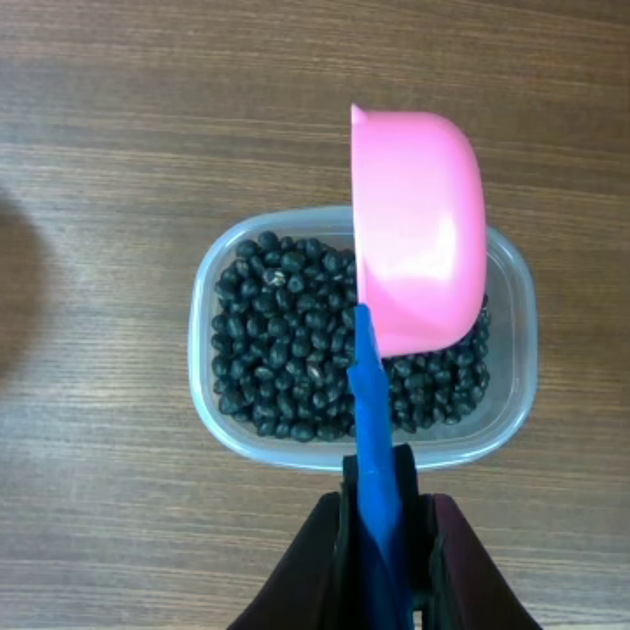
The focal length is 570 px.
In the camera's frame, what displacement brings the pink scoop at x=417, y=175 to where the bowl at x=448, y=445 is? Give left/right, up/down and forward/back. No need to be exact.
2 cm right, 9 cm down, 12 cm forward
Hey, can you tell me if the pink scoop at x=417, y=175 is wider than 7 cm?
No
